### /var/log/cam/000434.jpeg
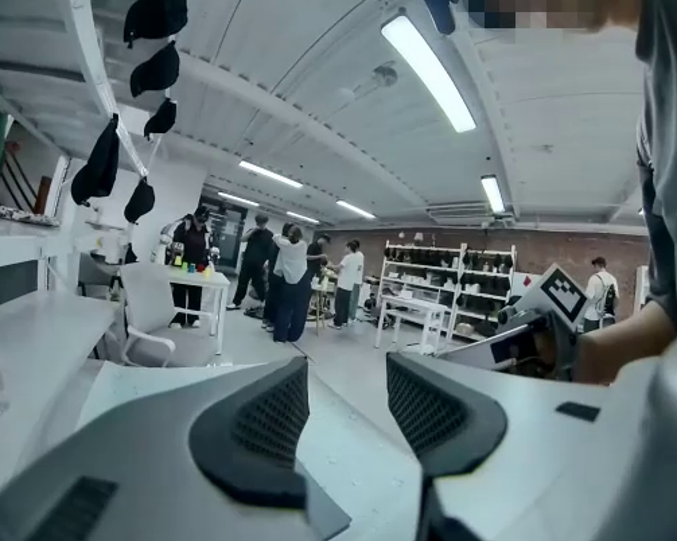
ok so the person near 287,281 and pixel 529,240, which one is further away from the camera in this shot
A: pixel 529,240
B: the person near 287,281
A
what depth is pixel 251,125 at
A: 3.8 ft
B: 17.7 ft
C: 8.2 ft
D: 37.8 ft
C
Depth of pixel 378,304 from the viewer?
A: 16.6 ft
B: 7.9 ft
A
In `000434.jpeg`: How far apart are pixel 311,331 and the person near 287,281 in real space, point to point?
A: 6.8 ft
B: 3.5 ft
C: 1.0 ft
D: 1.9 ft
B
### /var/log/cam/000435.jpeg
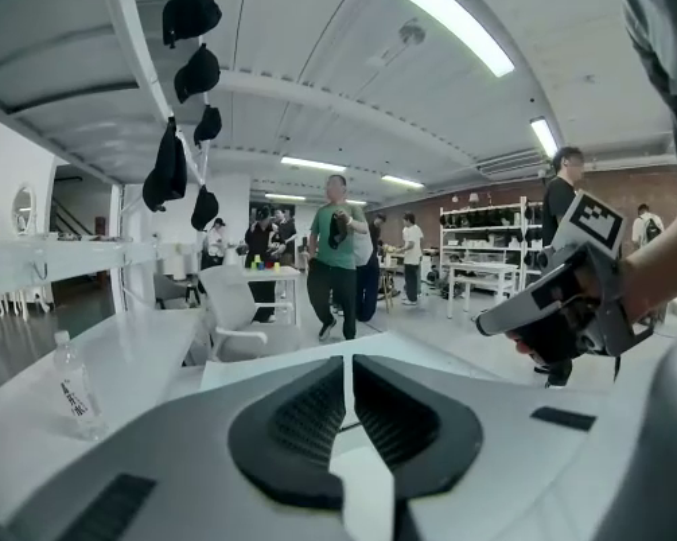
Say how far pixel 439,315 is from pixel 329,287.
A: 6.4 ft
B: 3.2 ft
A
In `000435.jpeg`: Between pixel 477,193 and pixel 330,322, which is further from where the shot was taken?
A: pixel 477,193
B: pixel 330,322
A
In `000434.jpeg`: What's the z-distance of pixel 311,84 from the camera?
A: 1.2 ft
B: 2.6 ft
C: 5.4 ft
C
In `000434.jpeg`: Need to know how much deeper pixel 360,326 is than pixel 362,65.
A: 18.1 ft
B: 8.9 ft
B
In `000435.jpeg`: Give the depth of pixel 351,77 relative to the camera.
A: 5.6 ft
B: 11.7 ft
A
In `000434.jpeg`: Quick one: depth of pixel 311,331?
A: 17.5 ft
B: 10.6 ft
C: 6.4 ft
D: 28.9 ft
B
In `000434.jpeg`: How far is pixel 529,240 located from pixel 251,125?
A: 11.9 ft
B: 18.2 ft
B
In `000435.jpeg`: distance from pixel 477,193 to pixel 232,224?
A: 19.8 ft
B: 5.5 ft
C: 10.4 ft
A
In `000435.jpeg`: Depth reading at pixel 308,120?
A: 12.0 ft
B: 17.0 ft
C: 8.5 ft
C
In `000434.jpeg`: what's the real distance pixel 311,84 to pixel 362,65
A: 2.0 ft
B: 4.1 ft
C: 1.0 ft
A
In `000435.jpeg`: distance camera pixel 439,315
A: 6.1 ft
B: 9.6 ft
B
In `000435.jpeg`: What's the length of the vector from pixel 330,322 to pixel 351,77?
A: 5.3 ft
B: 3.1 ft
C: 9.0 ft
C
